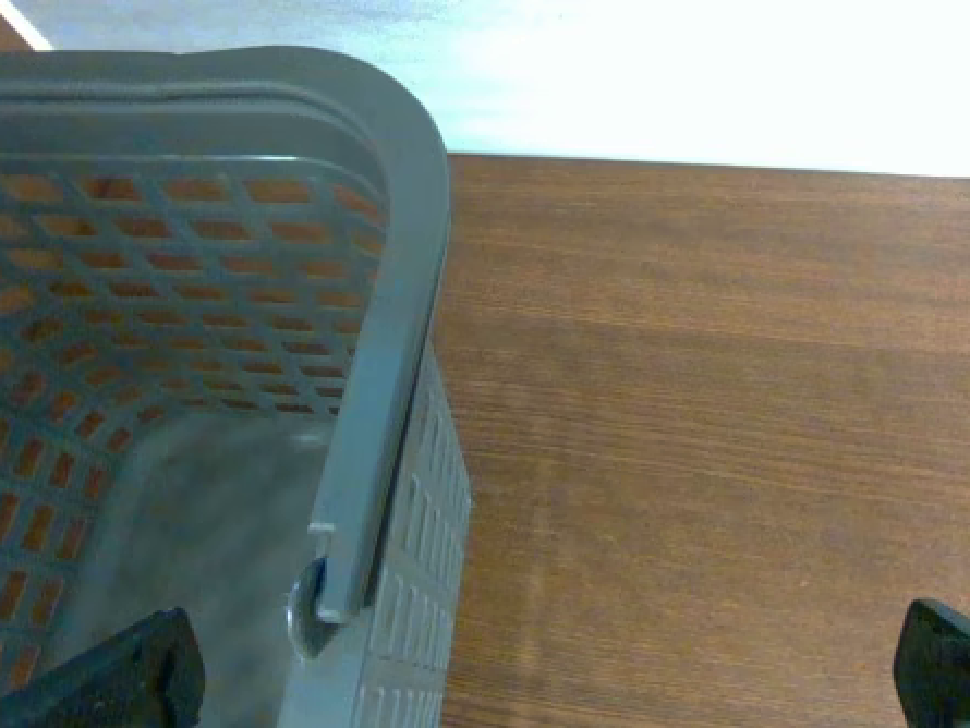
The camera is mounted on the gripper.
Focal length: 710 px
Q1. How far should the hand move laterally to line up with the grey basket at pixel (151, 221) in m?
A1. 0.190 left

